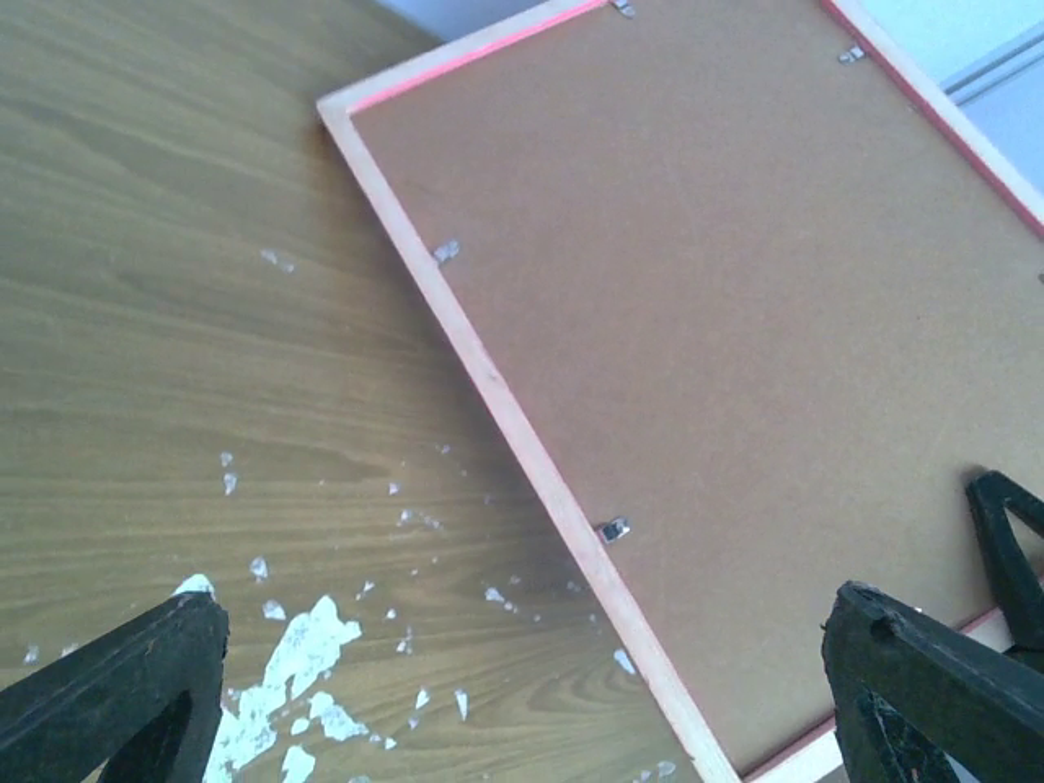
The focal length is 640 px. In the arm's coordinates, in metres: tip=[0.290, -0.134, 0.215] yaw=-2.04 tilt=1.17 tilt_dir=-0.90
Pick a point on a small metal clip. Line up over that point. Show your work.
Small metal clip: pixel (614, 529)
Where the gripper would land: (119, 721)
Gap right in the image ~ 0.169 m
Gap up in the image ~ 0.087 m
Image right, in the arm's axes = (cos(yaw), sin(yaw)) = (cos(-2.04), sin(-2.04)) = (-0.452, -0.892)
Image up, in the arm's axes = (-sin(yaw), cos(yaw)) = (0.892, -0.452)
Move = gap right * image right + gap up * image up = 0.169 * (-0.452, -0.892) + 0.087 * (0.892, -0.452) = (0.001, -0.190) m
New position = tip + move = (0.290, -0.134) + (0.001, -0.190) = (0.291, -0.324) m
Distance to move = sqrt(0.001**2 + (-0.190)**2) = 0.190 m
Already lined up (within 0.02 m)? 0.190 >= 0.02, so no
